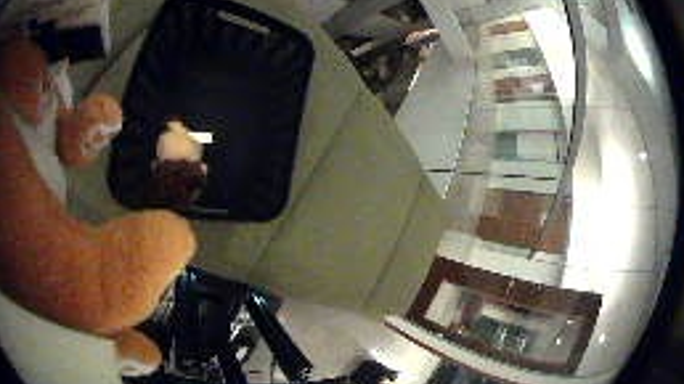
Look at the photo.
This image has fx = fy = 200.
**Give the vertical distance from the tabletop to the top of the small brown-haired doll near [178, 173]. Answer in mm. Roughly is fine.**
138 mm

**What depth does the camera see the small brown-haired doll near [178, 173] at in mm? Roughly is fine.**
272 mm

